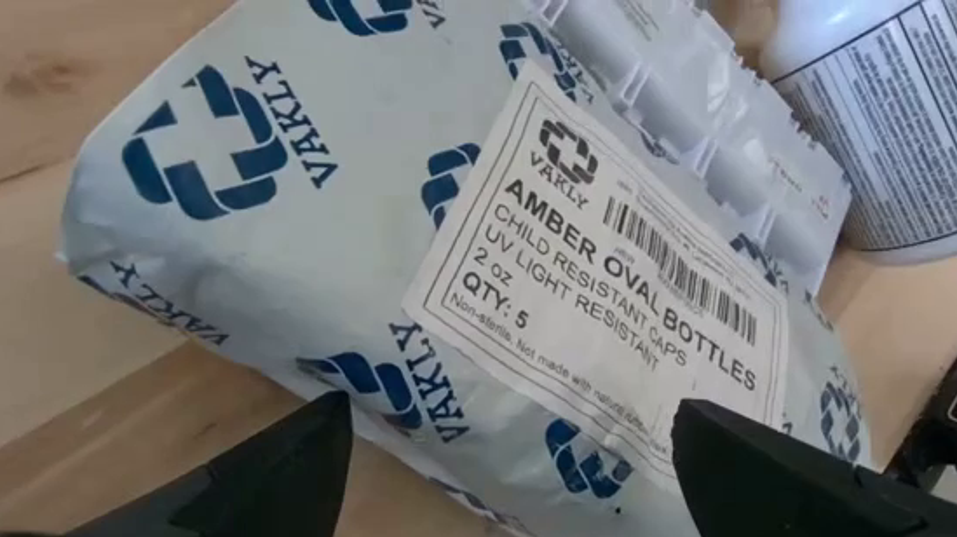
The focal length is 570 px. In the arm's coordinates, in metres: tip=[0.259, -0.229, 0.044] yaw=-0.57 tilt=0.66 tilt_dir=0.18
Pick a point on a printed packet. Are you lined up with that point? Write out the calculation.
Printed packet: pixel (420, 262)
Where the gripper would land if lowered vertically: (513, 417)
Gap right in the picture ≈ -0.020 m
Gap up in the picture ≈ 0.028 m
Picture right, in the arm's axes = (cos(yaw), sin(yaw)) = (cos(-0.57), sin(-0.57)) = (0.842, -0.540)
Picture up, in the arm's axes = (-sin(yaw), cos(yaw)) = (0.540, 0.842)
Move = gap right × picture right + gap up × picture up = -0.020 × (0.842, -0.540) + 0.028 × (0.540, 0.842) = (-0.002, 0.034) m
Goal = tip + move = (0.259, -0.229) + (-0.002, 0.034) = (0.257, -0.195) m
Distance to move = √((-0.002)² + 0.034²) = 0.034 m
Lined up (within 0.02 m)? 0.034 ≥ 0.02, so no
